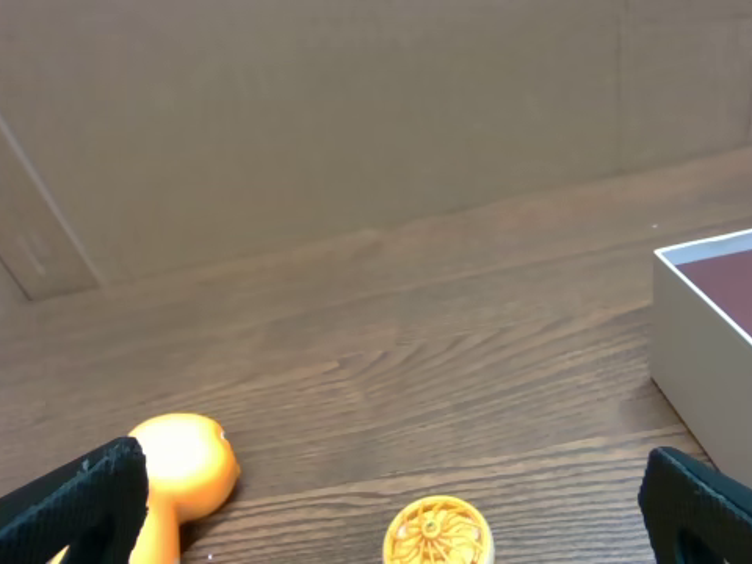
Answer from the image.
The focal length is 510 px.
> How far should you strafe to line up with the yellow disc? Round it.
Right by 2 centimetres
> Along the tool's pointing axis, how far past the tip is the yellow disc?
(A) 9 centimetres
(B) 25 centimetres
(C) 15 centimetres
(A) 9 centimetres
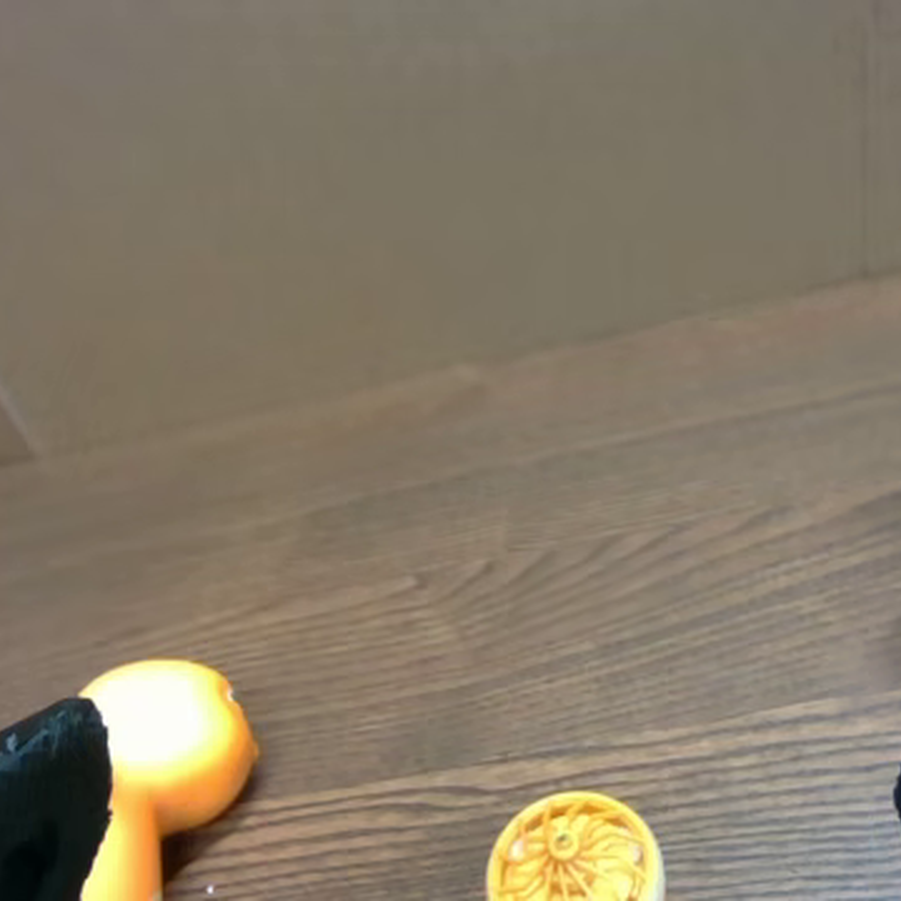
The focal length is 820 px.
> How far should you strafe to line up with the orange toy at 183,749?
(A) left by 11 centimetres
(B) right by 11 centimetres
(A) left by 11 centimetres
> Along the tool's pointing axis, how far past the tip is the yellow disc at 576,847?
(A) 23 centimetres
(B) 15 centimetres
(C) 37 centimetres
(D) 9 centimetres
(D) 9 centimetres
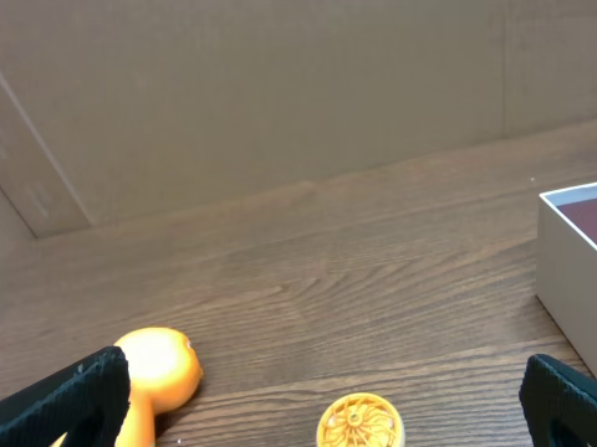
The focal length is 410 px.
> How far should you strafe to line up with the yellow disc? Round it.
Right by 2 centimetres
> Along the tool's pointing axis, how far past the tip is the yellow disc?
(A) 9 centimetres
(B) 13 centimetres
(A) 9 centimetres
